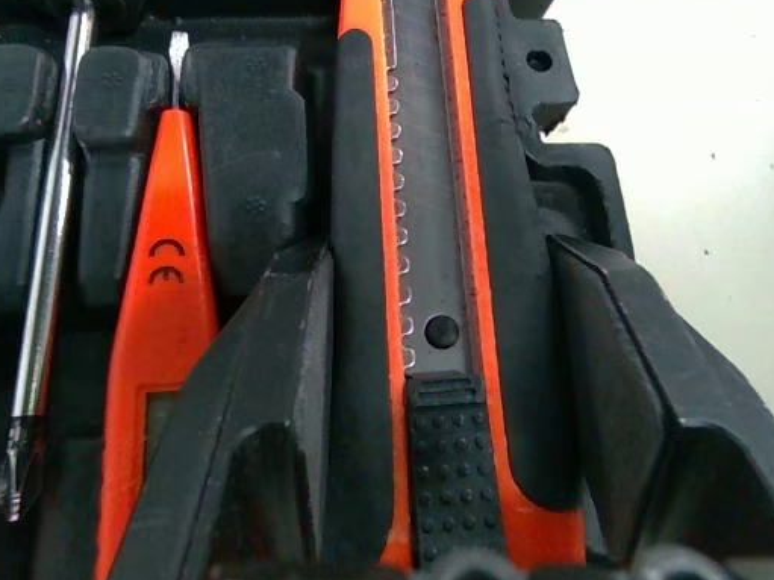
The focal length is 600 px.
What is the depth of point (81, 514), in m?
0.08
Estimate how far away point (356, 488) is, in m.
0.08
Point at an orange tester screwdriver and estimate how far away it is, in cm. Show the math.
Pixel: (168, 317)
Opposite edges: (122, 305), (218, 323)
Size in pixels = √((218 - 122)² + (323 - 305)²) = 98 px
Actual size ≈ 1.4 cm
Depth = focal length × actual size / size in pixels = 600 × 1.4 / 98 = 8.6 cm
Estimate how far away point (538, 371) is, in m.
0.08
